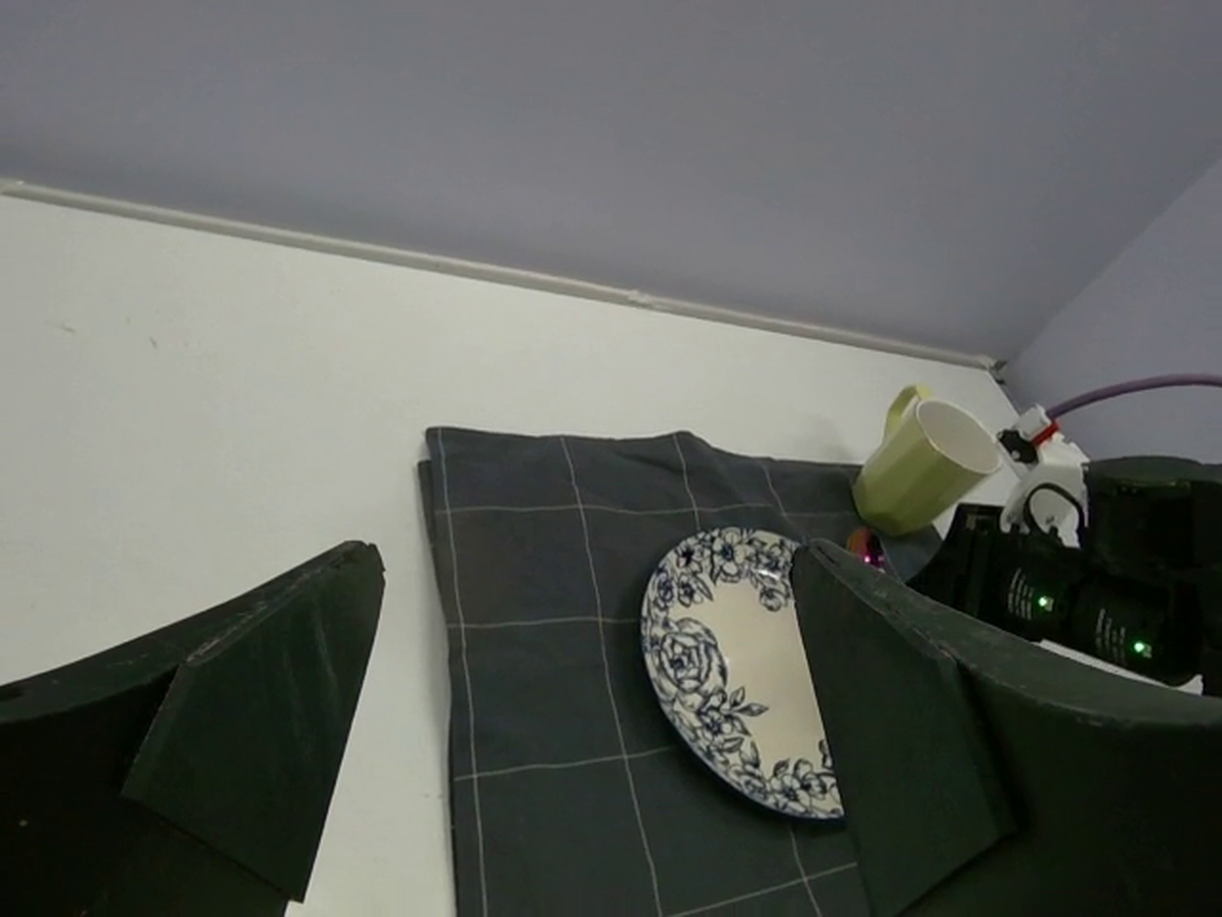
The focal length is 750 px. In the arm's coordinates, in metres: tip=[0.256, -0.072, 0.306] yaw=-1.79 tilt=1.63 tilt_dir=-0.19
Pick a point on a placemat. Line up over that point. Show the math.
Placemat: pixel (587, 812)
Going straight down, the gripper lands at: (386, 899)
Gap right in the picture ≈ 0.100 m
Gap up in the picture ≈ 0.052 m
Picture right, in the arm's axes = (cos(yaw), sin(yaw)) = (cos(-1.79), sin(-1.79)) = (-0.217, -0.976)
Picture up, in the arm's axes = (-sin(yaw), cos(yaw)) = (0.976, -0.217)
Move = gap right × picture right + gap up × picture up = 0.100 × (-0.217, -0.976) + 0.052 × (0.976, -0.217) = (0.029, -0.109) m
Goal = tip + move = (0.256, -0.072) + (0.029, -0.109) = (0.285, -0.181) m
Length of the move = √(0.029² + (-0.109)²) = 0.113 m
Lined up to begin with (within 0.02 m)? 0.113 ≥ 0.02, so no
